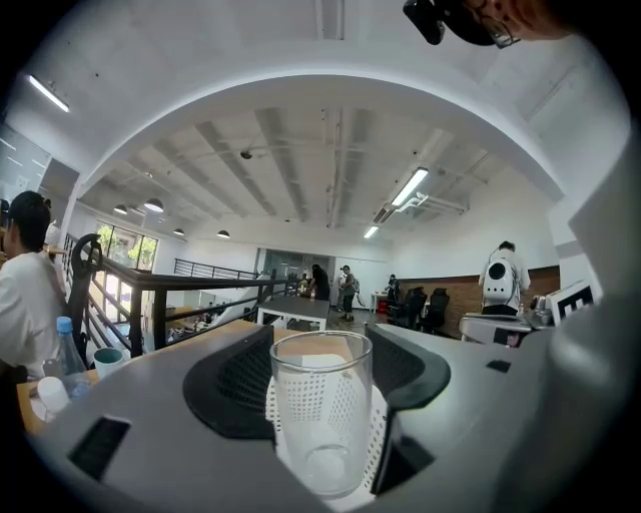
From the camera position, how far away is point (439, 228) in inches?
139.88

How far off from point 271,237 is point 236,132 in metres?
4.264

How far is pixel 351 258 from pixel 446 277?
3.542 meters

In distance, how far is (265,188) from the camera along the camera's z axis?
458.3cm

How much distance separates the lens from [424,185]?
2803 millimetres

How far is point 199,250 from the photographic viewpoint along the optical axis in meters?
5.872

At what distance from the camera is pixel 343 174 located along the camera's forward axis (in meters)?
3.126

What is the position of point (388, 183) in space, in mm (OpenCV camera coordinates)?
(1679, -1641, 3269)

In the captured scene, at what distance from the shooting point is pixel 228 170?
356.2cm

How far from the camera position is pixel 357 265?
5.991m

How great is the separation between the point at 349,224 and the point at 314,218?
4.774 feet

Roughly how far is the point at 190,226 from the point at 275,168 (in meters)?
5.667

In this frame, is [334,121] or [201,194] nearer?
[334,121]

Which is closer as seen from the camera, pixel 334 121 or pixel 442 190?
pixel 334 121

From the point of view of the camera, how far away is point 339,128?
2.017 metres

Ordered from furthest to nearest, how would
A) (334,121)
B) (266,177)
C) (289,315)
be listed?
(266,177)
(334,121)
(289,315)

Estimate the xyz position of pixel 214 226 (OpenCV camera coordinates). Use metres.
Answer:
(-4.763, -1.138, 6.085)
